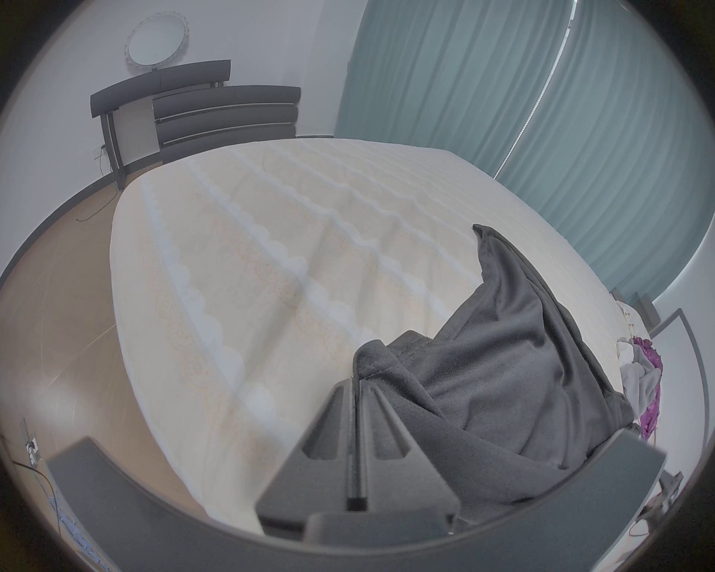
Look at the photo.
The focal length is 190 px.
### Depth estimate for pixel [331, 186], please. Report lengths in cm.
25.1

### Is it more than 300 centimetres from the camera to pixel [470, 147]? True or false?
False

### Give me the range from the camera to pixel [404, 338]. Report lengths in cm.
13.7

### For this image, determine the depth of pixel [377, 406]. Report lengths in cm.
7.1

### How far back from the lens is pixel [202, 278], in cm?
12.2

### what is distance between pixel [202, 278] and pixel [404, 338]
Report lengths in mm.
159

